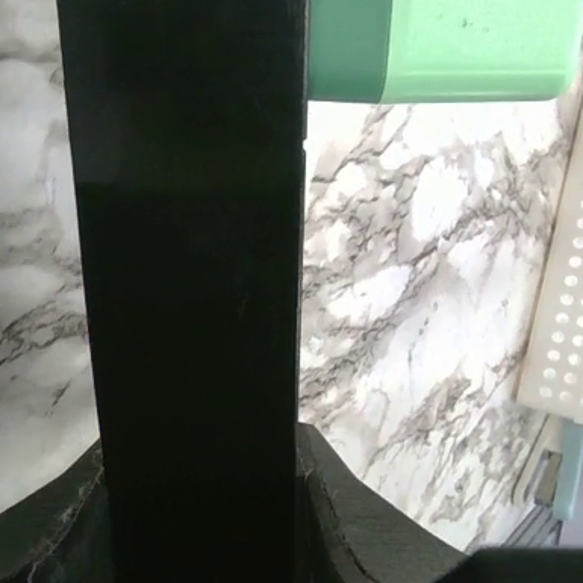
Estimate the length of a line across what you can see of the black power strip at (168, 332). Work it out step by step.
Real size ≈ 3.0 cm
Edge pixels: (90, 332), (297, 332)
Size in pixels = 297 - 90 = 207 px
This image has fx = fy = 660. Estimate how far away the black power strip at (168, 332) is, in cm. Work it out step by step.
Depth = focal length × real size / size in pixels = 660 × 3.0 / 207 = 9.6 cm
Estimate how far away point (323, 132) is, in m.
0.257
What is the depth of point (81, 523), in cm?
8.9
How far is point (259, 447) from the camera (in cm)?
10.2
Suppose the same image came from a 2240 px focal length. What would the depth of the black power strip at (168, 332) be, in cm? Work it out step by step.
Depth = focal length × real size / size in pixels = 2240 × 3.0 / 207 = 32.5 cm
